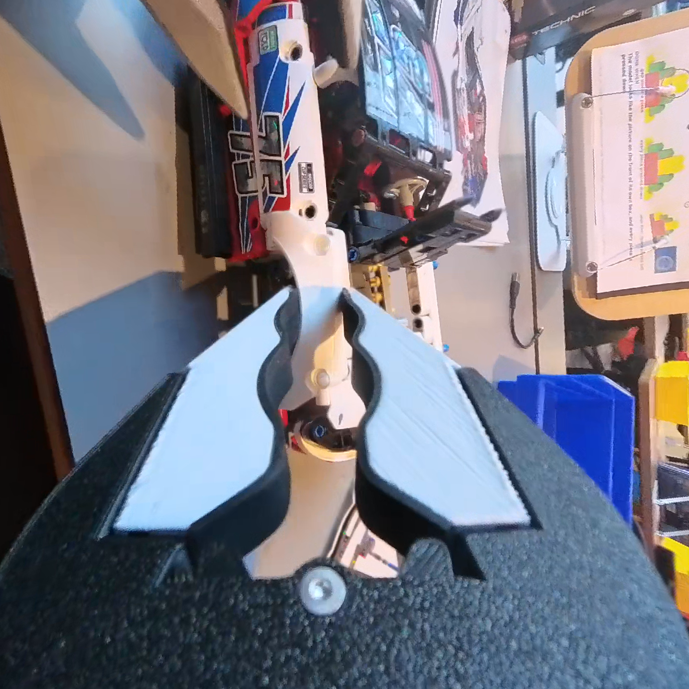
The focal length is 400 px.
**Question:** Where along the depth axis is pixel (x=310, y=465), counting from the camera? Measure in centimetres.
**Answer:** 24.6 cm

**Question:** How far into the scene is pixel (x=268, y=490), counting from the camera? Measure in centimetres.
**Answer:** 6.9 cm

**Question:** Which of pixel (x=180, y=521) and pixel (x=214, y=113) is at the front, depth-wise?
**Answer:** pixel (x=180, y=521)

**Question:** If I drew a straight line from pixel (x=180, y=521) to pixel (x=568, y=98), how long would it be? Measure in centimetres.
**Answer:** 61.2 cm

